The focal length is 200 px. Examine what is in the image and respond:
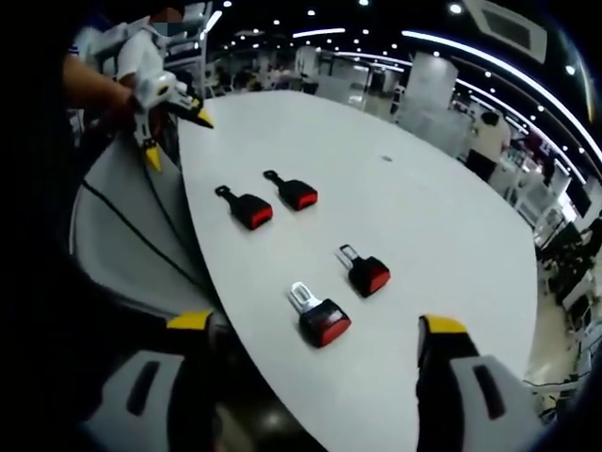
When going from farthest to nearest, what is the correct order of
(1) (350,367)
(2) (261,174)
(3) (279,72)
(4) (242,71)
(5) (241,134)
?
(3) (279,72) → (4) (242,71) → (5) (241,134) → (2) (261,174) → (1) (350,367)

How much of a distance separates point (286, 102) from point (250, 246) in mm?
1269

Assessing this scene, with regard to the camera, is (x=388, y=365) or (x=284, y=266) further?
(x=284, y=266)

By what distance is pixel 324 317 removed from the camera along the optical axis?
21.1 centimetres

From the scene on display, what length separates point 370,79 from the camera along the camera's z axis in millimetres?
3504

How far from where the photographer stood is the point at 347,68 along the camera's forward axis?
11.940 feet

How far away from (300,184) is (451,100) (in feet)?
15.603

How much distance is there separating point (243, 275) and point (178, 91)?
0.369 metres

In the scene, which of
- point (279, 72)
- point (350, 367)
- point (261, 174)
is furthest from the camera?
point (279, 72)

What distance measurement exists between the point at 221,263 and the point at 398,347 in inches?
10.89

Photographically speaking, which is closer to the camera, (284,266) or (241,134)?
(284,266)

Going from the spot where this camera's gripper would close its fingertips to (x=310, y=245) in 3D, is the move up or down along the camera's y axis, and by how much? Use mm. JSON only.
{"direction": "up", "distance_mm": 39}

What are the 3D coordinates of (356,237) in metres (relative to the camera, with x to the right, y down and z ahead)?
(0.088, 0.012, 0.340)

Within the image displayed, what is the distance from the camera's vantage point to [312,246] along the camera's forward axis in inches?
12.47

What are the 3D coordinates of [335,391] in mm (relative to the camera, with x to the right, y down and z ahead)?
(33, 182, 170)

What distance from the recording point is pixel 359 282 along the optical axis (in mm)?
262

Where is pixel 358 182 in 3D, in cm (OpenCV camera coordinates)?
(13.1, -12.2, 47.5)

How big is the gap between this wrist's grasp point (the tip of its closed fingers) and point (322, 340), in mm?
96

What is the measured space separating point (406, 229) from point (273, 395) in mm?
371

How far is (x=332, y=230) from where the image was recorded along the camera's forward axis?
1.137 ft

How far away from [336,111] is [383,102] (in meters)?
3.451

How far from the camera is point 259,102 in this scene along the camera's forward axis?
1.150 m

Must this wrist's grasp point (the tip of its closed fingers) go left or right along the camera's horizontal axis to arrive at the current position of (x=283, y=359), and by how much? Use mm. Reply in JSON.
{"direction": "left", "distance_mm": 30}

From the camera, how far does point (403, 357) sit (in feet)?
0.655

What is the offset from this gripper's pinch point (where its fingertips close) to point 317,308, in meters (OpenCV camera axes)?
(0.009, 0.029, 0.096)

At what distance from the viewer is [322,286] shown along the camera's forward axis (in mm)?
269

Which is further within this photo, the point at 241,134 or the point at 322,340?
the point at 241,134
